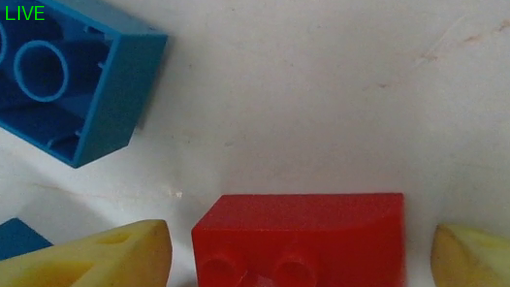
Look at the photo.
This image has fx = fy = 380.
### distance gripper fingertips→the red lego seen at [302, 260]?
The distance from the fingertips to the red lego seen at [302, 260] is 0.6 in.

